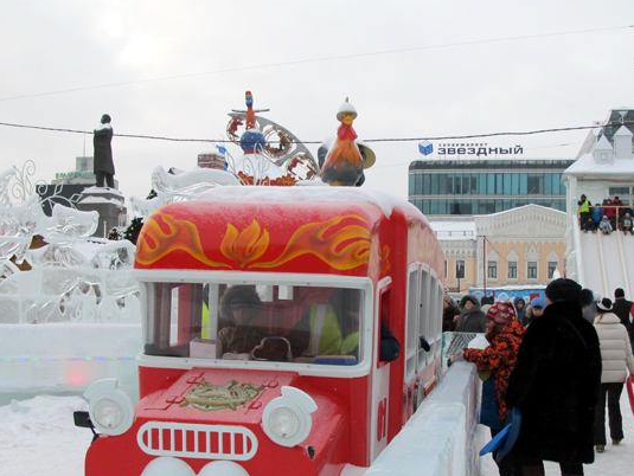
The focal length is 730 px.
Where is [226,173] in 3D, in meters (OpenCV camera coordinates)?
(-1.47, -1.05, 12.14)

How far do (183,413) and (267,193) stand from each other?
6.49 ft

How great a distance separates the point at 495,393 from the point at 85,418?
3399 millimetres

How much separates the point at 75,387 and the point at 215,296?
22.7 feet

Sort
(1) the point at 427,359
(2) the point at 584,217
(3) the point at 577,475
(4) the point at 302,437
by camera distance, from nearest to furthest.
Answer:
(4) the point at 302,437, (3) the point at 577,475, (1) the point at 427,359, (2) the point at 584,217

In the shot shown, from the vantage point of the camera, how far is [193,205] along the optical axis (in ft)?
18.3

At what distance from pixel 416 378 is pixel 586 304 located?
2.07 metres

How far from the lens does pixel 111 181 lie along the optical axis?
32626 millimetres

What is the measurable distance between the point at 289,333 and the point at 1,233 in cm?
1106

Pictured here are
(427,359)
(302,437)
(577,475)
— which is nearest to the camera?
(302,437)

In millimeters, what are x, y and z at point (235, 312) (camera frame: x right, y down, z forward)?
(-607, 554, 5450)

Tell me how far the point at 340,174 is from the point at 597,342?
3209 mm

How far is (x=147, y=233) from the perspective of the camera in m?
5.53

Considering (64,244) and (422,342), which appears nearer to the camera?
(422,342)

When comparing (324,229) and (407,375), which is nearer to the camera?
(324,229)

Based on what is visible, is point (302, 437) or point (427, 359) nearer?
point (302, 437)

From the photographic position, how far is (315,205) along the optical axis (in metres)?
5.39

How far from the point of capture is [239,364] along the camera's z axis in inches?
207

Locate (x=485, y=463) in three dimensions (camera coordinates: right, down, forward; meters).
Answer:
(1.91, 2.56, 8.04)

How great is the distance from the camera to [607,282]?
80.5ft

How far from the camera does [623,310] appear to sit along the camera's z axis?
12626 millimetres

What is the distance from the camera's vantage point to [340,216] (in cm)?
522

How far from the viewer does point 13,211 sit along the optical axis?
571 inches
